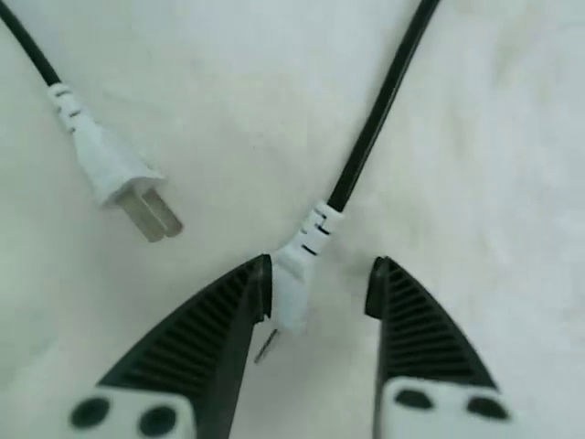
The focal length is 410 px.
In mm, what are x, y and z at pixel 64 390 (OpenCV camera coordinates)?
(-89, 64, 155)

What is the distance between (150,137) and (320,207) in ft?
0.179

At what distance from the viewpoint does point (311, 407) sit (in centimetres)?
13.9

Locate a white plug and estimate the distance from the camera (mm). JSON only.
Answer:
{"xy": [294, 275], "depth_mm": 127}

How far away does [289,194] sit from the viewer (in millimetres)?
121

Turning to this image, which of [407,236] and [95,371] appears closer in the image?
[407,236]

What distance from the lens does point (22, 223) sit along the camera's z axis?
13.6cm

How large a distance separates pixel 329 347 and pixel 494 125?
0.267ft

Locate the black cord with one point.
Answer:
[379, 101]

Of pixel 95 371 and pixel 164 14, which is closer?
pixel 164 14

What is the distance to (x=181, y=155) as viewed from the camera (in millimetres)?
123

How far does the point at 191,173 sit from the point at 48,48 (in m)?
0.054

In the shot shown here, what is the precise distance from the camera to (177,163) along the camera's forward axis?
124mm

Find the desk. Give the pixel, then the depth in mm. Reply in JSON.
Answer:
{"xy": [494, 183], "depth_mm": 111}

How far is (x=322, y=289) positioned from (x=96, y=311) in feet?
0.258

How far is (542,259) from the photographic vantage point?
115 millimetres

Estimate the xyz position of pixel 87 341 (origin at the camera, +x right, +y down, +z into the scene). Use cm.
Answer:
(-7.5, 4.3, 14.6)

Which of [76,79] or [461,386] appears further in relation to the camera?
[76,79]

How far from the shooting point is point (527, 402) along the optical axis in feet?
0.416

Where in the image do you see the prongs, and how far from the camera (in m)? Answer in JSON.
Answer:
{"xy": [266, 346], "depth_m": 0.136}

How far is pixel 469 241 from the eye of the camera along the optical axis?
0.117m
